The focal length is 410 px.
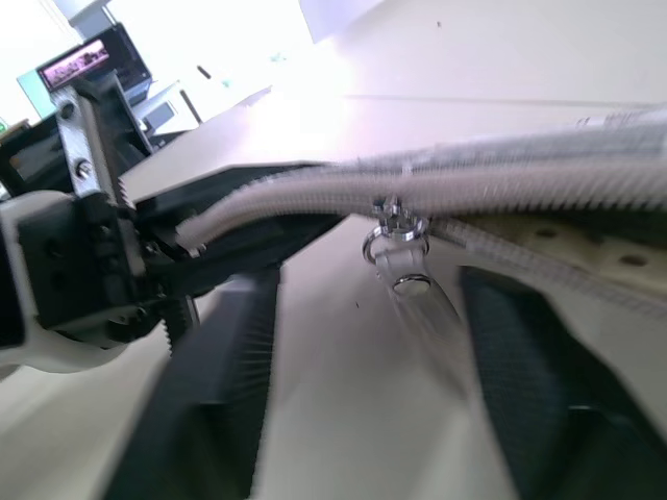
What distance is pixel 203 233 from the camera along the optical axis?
0.138m

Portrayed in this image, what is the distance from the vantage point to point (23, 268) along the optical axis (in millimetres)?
131

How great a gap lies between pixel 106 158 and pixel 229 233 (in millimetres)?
53

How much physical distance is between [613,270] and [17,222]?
0.549 ft

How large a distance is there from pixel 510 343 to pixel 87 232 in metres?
0.130

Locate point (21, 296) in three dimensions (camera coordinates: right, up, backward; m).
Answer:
(-0.098, -0.015, -0.130)

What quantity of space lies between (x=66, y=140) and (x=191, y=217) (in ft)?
0.178

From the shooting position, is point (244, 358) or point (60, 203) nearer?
point (244, 358)

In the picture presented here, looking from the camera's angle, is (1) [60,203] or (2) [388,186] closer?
(2) [388,186]

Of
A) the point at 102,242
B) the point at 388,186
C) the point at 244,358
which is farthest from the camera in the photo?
the point at 102,242

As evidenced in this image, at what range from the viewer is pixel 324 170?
10.9 cm

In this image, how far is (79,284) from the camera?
0.435 feet

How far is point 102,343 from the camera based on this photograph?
5.89 inches

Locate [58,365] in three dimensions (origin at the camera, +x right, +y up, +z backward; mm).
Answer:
(-94, -41, -142)

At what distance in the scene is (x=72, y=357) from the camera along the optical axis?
0.145 metres

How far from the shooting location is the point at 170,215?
0.142 meters

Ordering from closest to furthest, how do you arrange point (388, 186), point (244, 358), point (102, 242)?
point (244, 358), point (388, 186), point (102, 242)

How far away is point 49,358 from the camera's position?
138 millimetres

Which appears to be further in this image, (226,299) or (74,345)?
(74,345)

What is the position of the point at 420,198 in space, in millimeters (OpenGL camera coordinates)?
(21, 12, -93)

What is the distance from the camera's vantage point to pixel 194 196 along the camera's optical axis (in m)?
0.140

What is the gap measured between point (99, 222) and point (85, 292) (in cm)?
2.3

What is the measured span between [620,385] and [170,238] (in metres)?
0.133
